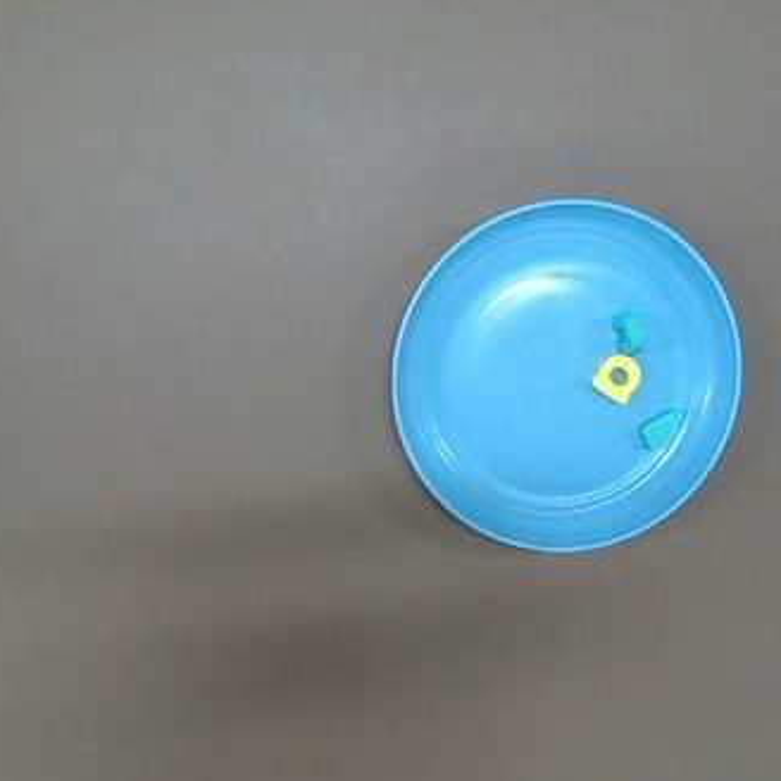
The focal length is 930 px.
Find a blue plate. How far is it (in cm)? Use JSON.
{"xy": [532, 458], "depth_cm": 54.1}
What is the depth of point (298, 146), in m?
0.51
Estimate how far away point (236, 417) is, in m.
0.54
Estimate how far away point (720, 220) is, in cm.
52.4
